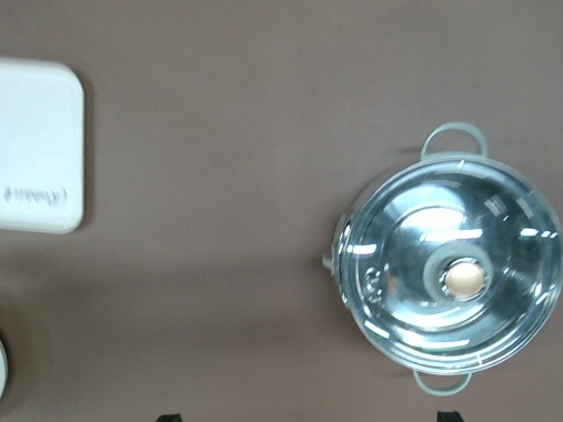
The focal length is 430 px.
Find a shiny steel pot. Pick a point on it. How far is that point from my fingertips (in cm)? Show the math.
Where the fingertips would meet: pixel (310, 420), depth: about 16.4 cm
Shiny steel pot: pixel (445, 262), depth: about 42.9 cm
Ahead = object depth - fingertip depth = 42.9 - 16.4 = 26.5 cm
Right of the fingertips: about 11.7 cm
Down from the fingertips: about -6.1 cm
Total distance = sqrt(ahead^2 + right^2 + down^2) = sqrt(26.5^2 + 11.7^2 + (-6.1)^2) = 29.6 cm
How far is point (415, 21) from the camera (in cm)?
55.2
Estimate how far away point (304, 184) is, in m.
0.588
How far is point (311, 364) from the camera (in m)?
0.629
